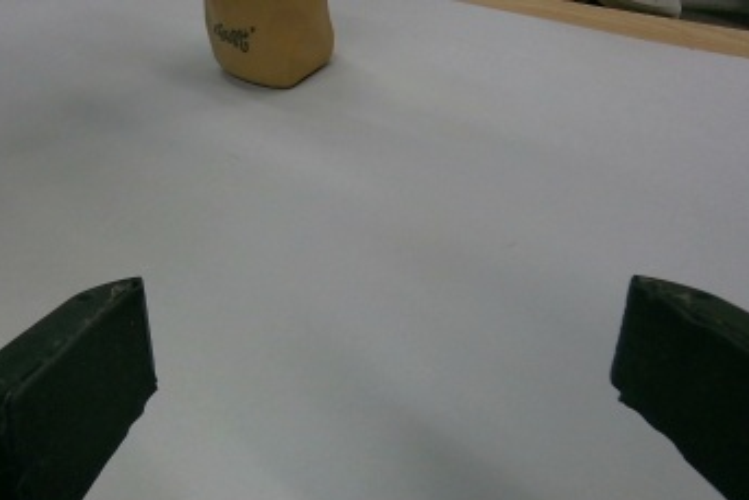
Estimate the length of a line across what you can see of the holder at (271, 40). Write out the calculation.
Physical size ≈ 8.0 cm
Opposite edges: (210, 44), (333, 44)
Size in pixels = 333 - 210 = 123 px
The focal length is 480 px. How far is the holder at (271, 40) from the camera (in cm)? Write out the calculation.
Depth = focal length × physical size / size in pixels = 480 × 8.0 / 123 = 31.2 cm
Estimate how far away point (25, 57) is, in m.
0.38
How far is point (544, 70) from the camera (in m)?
0.30
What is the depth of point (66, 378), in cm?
6.6
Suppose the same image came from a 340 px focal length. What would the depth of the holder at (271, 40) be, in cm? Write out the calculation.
Depth = focal length × physical size / size in pixels = 340 × 8.0 / 123 = 22.1 cm
